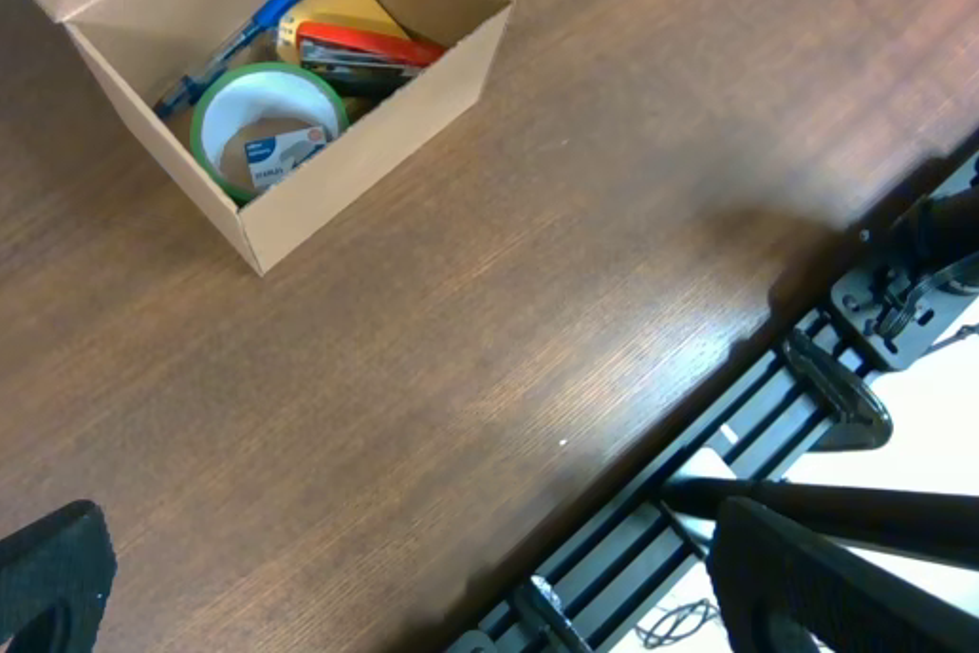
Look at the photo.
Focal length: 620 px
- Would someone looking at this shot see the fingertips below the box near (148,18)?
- Yes
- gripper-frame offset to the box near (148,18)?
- 14.7 cm to the left; 7.0 cm up; 30.0 cm forward
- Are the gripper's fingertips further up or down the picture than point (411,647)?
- Up
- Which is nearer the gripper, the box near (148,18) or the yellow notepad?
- The box
